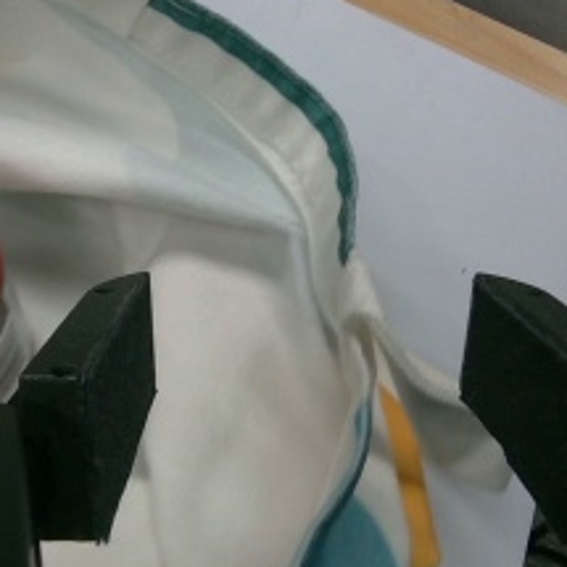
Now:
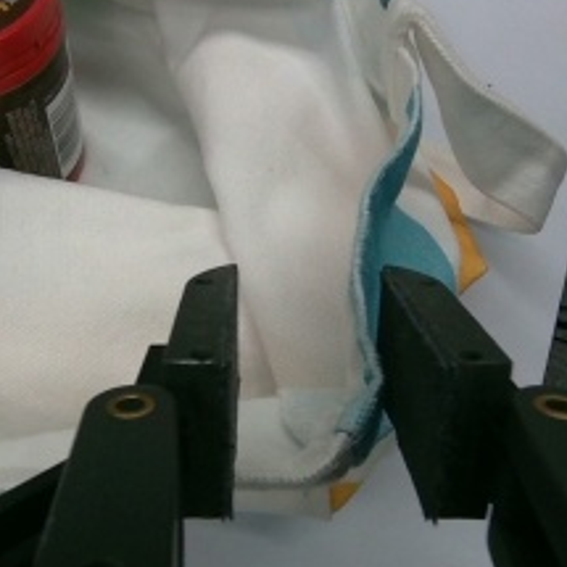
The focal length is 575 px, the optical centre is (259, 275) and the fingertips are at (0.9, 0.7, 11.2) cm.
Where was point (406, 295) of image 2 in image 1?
out of view
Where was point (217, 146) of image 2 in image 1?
[160, 408]
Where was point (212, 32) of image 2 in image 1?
[167, 252]
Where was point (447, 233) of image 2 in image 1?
[397, 515]
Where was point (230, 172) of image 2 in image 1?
[169, 445]
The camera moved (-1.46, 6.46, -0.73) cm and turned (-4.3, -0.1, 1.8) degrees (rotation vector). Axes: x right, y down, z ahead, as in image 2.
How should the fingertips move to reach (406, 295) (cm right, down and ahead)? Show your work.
Same point in image 1: out of view, so can't triangulate
Depth ≈ 9.4 cm
Right of the camera = (x - centre x) × depth / focal length = (406 - 259) × 9.4 / 575 = 2.4 cm
Down from the camera = (y - centre y) × depth / focal length = (295 - 275) × 9.4 / 575 = 0.3 cm
Offset = (right, down, depth) - fingertips = (2.4, 0.3, 9.4) - (0.9, 0.7, 11.2) = (1.5, -0.4, -1.8) cm
Would the fingertips close on that exact spot? yes
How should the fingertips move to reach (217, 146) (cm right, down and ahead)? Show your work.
Same point in image 1: (160, 408)
Lens distortion: small
Corrected for the turn = (160, 408) rotated by (4.3, 0.1, -1.8) degrees = (166, 366)
Shift in y = 366 - 146 = 220 px
Pixels from centre = 366 - 275 = 91 px
Depth = (focal length × move down - pixels from centre × move ahead) / shift = (575 × 6.46 - 91 × (-0.73)) / 220 = (3714.5 - (-66.43)) / 220 = 3780.93 / 220 = 17.2 cm
Right of the camera = (x - centre x) × depth / focal length = (217 - 259) × 17.2 / 575 = -1.3 cm
Down from the camera = (y - centre y) × depth / focal length = (146 - 275) × 17.2 / 575 = -3.9 cm
Offset = (right, down, depth) - fingertips = (-1.3, -3.9, 17.2) - (0.9, 0.7, 11.2) = (-2.2, -4.6, 6.0) cm
Would the fingertips close on that exact spot? no
